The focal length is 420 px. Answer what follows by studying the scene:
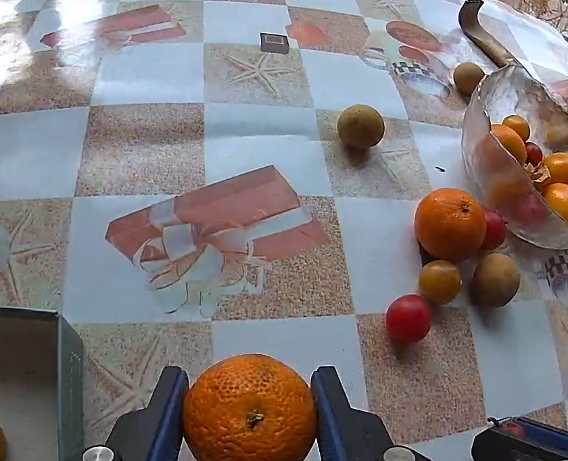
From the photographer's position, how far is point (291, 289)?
0.618 feet

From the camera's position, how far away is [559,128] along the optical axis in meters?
0.26

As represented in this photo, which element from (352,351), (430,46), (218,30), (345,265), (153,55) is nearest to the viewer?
(352,351)

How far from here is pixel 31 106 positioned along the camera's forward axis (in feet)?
0.68

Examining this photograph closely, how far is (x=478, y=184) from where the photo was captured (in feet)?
0.74

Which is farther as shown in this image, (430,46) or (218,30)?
(430,46)

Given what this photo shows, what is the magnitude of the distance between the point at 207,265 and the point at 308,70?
0.15 meters

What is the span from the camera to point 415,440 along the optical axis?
0.543 feet

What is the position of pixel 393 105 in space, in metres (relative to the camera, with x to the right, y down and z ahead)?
(0.074, -0.084, 0.265)

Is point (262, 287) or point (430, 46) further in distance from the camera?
point (430, 46)

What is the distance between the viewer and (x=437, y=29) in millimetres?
340

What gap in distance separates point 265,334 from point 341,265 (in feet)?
0.17

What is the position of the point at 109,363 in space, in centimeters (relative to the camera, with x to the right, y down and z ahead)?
(-7.2, 5.4, 15.5)

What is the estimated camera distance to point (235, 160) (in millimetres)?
216

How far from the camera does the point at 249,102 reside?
0.782 ft

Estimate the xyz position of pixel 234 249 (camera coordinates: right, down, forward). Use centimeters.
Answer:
(-2.3, 0.9, 19.2)

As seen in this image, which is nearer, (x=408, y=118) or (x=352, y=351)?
(x=352, y=351)

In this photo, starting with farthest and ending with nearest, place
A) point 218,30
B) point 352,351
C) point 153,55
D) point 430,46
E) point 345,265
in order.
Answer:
point 430,46, point 218,30, point 153,55, point 345,265, point 352,351

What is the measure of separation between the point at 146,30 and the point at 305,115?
0.427 ft

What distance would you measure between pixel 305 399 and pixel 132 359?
3.57 inches

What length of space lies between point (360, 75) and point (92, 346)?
237mm

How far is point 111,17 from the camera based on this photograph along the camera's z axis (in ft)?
0.86

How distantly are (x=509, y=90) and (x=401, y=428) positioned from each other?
0.771 ft
